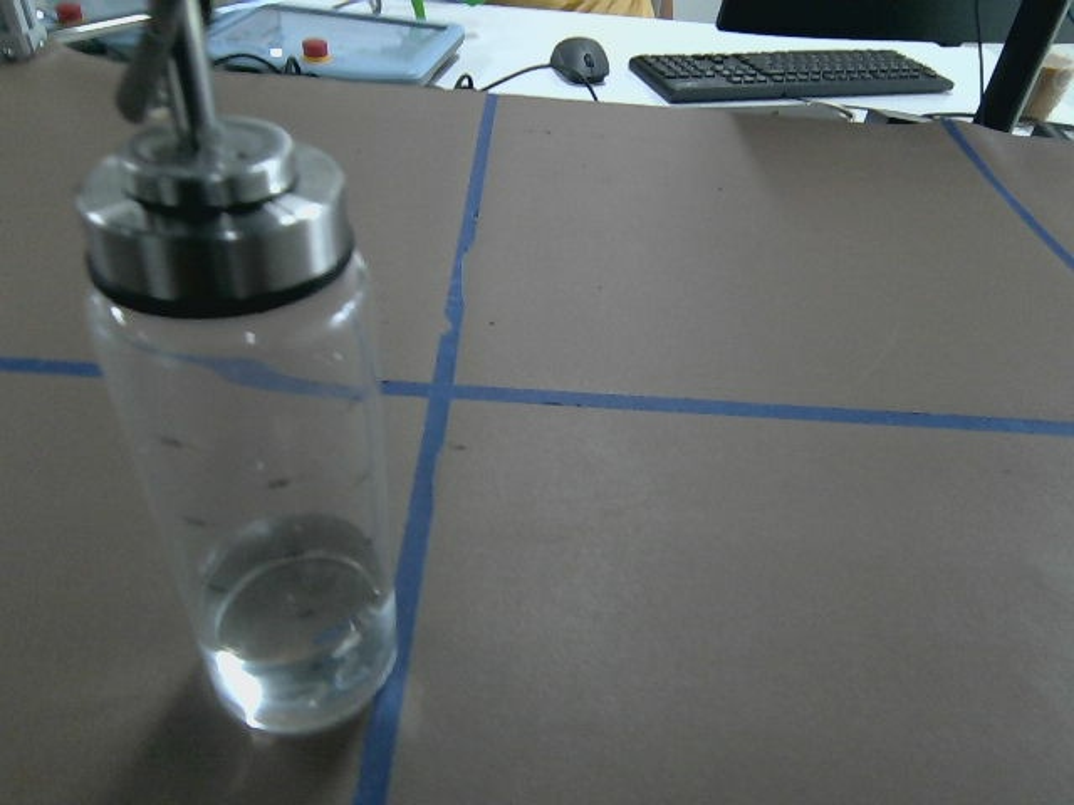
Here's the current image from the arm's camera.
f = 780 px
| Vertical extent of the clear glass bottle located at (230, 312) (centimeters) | 17.3 |
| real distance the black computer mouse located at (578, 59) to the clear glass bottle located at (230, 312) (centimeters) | 96.3 |
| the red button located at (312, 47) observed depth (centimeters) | 88.0 |
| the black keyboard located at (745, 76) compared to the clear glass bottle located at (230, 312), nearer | clear glass bottle |
